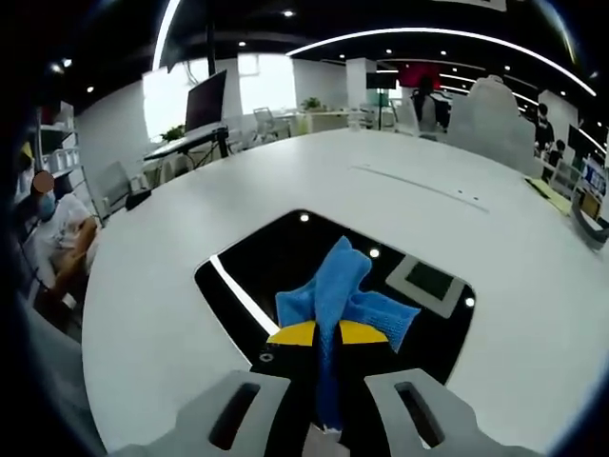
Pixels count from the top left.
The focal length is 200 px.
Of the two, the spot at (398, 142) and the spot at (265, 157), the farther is the spot at (398, 142).
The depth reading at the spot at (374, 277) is 16 cm.
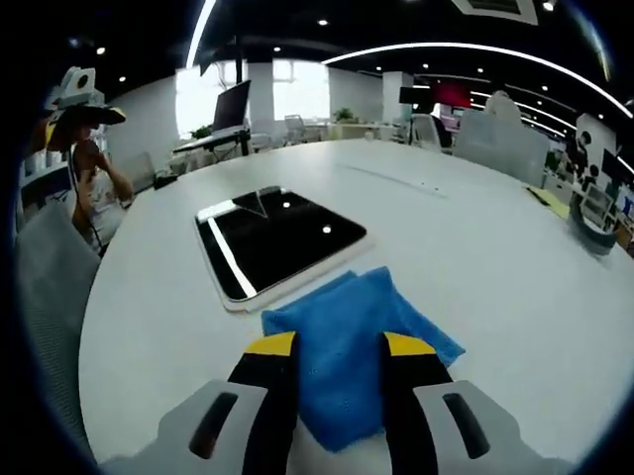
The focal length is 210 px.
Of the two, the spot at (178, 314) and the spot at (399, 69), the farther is the spot at (399, 69).
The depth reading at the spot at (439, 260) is 20 cm.
